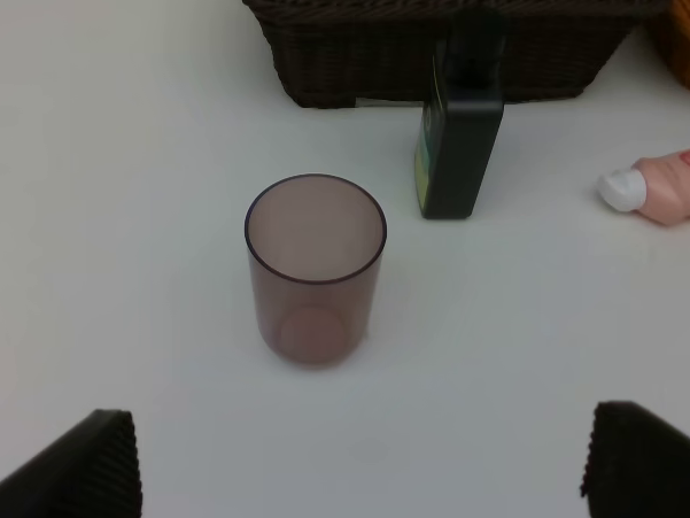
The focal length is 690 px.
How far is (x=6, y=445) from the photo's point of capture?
39.0cm

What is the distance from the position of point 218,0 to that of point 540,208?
379 mm

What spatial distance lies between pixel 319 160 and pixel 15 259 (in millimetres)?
230

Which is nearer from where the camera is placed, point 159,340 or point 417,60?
point 159,340

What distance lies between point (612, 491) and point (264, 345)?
339 millimetres

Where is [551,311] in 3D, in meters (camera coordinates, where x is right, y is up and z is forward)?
(0.137, -0.035, 0.462)

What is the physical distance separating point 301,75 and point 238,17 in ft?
0.511

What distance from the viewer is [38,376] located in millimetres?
418

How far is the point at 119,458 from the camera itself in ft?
0.369

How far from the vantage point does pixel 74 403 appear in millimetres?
407

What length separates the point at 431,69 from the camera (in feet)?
1.806

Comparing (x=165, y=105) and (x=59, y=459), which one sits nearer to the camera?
(x=59, y=459)

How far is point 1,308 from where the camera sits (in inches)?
17.59

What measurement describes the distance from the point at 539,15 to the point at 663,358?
25.6cm

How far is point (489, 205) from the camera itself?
0.526 m

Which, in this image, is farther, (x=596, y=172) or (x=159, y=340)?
(x=596, y=172)

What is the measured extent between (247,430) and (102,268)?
15.8 centimetres

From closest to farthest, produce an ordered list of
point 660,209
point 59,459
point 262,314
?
point 59,459 → point 262,314 → point 660,209

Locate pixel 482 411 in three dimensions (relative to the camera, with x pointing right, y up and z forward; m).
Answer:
(0.081, -0.090, 0.412)

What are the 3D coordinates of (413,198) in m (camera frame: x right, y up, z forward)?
(0.052, 0.046, 0.529)

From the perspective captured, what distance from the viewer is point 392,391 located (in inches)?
16.56

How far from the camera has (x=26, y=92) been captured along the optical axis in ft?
1.922

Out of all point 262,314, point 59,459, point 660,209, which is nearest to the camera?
point 59,459
